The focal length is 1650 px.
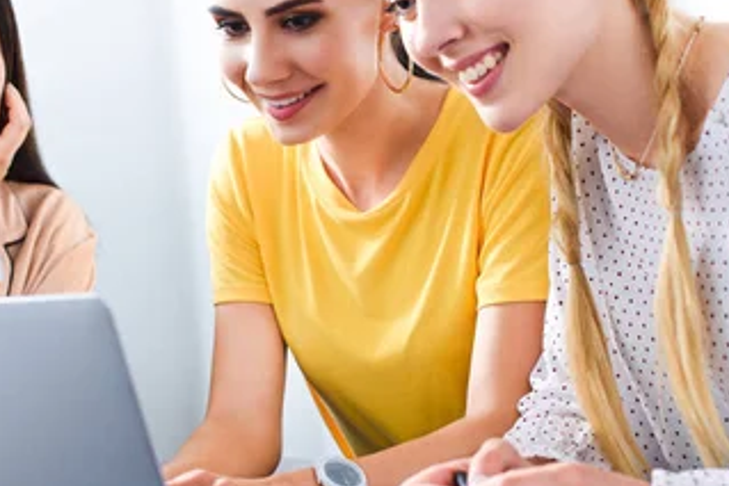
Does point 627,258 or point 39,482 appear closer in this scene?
point 39,482

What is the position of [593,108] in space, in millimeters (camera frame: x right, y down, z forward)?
(197, -116, 1430)

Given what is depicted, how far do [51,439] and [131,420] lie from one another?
0.23 feet

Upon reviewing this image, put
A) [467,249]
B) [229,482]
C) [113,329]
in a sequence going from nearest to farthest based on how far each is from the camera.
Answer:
[113,329], [229,482], [467,249]

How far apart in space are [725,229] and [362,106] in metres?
0.68

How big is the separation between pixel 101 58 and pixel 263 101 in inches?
68.8

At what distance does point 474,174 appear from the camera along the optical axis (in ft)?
6.18

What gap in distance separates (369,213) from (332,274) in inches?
3.4

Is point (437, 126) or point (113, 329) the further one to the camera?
point (437, 126)

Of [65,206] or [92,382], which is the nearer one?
[92,382]

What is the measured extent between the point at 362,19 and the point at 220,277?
0.36 metres

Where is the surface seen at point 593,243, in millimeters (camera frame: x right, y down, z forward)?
(210, 0, 1526)

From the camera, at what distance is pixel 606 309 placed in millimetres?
1514

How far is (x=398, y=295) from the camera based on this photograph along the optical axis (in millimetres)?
1914

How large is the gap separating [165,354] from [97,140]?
1.64 feet

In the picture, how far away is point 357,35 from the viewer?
73.7 inches

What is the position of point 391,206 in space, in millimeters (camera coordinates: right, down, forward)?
(32, -43, 1935)

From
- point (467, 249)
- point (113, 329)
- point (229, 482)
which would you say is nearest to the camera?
point (113, 329)

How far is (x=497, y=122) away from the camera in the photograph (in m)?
1.37

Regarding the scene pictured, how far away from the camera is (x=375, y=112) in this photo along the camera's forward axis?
1.95 m

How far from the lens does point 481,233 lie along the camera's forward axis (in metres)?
1.86

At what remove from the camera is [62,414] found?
110 centimetres

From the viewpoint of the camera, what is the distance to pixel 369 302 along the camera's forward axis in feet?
6.30
